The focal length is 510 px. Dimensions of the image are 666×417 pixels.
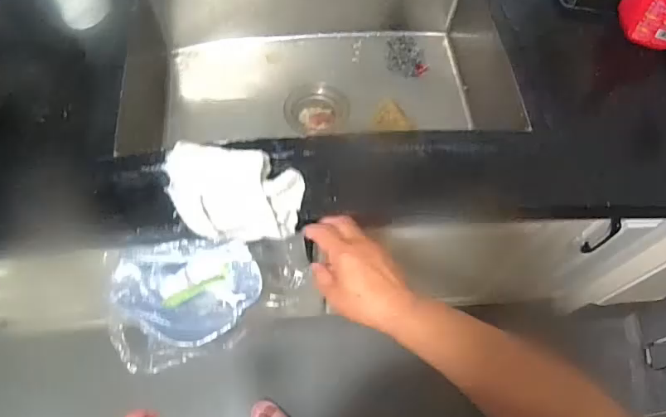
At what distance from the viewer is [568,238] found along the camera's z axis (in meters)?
0.777

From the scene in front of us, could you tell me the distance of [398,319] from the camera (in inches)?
16.71

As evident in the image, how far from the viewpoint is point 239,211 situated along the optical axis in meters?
0.572

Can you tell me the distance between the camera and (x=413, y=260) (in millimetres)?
992

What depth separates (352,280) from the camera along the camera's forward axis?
44.6 centimetres

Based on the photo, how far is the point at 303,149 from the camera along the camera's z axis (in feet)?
2.016

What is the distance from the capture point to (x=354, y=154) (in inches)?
24.33

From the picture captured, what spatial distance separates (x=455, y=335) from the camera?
0.409 meters

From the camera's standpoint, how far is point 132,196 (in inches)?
23.30
